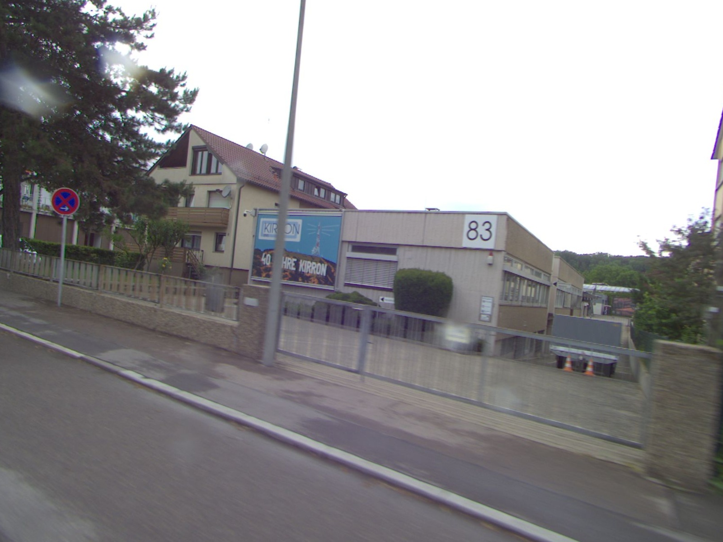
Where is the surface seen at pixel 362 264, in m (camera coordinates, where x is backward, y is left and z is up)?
(-19.19, -0.05, 0.26)

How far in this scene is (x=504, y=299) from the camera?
17.3 m

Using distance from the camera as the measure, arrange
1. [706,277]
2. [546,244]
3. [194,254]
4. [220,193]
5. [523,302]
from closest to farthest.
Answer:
1. [706,277]
2. [523,302]
3. [546,244]
4. [220,193]
5. [194,254]

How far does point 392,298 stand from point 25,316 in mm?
11590

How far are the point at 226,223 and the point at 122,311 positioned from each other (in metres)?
19.7

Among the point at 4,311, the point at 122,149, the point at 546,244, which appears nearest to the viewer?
the point at 4,311

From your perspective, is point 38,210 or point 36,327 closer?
point 36,327

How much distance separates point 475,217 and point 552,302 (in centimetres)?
1537

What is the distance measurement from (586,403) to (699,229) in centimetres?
692

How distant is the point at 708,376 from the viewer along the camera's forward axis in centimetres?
414

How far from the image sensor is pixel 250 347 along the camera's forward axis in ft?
23.5

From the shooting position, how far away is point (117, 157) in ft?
46.0

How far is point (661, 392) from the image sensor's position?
4.31m

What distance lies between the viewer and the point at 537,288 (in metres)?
23.3

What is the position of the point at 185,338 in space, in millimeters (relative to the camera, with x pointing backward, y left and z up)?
(-7988, 3189, -1166)

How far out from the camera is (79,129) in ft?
51.1

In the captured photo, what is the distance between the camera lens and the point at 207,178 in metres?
29.6

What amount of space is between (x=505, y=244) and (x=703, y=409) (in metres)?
12.5

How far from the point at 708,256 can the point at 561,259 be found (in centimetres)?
1881

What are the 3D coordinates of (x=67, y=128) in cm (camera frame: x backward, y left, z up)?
(-1408, 929, 431)

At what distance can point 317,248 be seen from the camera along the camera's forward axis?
66.6 ft

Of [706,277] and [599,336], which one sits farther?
[599,336]

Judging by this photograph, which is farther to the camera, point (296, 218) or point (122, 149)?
point (296, 218)
